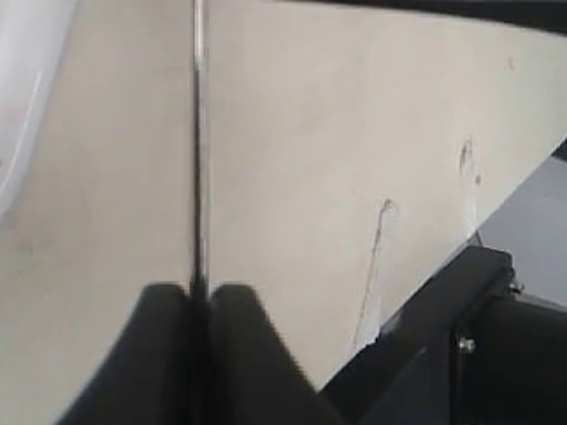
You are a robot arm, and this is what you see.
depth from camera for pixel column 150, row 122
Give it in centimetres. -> 25.1 centimetres
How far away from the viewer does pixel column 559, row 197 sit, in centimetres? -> 152.9 centimetres
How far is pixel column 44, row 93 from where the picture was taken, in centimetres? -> 20.7 centimetres
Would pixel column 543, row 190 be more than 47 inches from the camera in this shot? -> Yes
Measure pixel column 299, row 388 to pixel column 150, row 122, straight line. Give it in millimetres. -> 171 millimetres
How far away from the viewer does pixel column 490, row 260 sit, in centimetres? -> 48.2 centimetres
